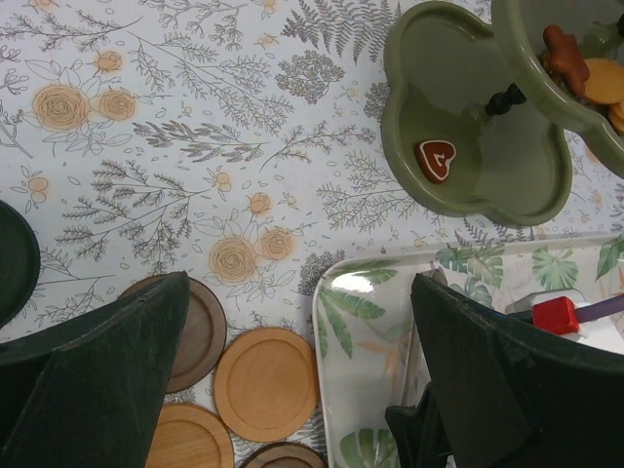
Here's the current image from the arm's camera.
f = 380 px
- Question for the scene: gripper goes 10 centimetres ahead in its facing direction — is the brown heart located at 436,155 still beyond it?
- Yes
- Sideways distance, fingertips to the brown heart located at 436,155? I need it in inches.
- Right: 5.4 inches
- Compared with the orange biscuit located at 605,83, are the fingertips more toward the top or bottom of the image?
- Bottom
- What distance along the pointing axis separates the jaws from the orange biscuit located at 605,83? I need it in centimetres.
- 18.8 centimetres
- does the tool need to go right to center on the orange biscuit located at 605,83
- Yes
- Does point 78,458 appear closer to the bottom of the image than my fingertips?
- Yes
